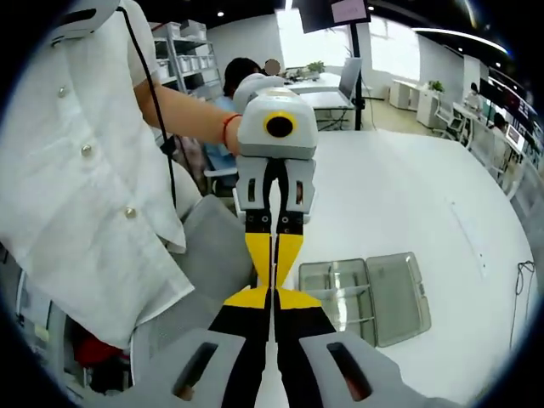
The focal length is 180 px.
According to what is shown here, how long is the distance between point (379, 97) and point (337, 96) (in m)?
4.329

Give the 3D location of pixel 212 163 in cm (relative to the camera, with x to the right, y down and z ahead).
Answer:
(-35.8, -26.6, 101.6)

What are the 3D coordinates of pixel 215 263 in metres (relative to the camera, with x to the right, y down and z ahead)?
(-0.098, 0.094, 0.287)

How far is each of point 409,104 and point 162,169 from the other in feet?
16.743

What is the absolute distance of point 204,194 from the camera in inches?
42.81

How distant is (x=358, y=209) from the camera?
0.408m

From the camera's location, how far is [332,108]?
69.5cm

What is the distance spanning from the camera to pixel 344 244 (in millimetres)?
352

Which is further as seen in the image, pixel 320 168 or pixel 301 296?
pixel 320 168

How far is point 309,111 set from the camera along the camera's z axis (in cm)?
13.4

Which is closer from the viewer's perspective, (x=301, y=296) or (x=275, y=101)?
(x=301, y=296)

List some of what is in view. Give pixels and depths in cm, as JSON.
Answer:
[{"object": "box", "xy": [365, 297], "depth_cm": 24.9}]

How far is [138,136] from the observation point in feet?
0.567

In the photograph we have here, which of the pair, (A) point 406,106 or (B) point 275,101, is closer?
(B) point 275,101

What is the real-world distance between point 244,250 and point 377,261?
260mm

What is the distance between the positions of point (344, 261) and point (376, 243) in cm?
11.7

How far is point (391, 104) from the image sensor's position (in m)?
3.322

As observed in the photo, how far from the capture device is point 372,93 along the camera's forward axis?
346.7cm
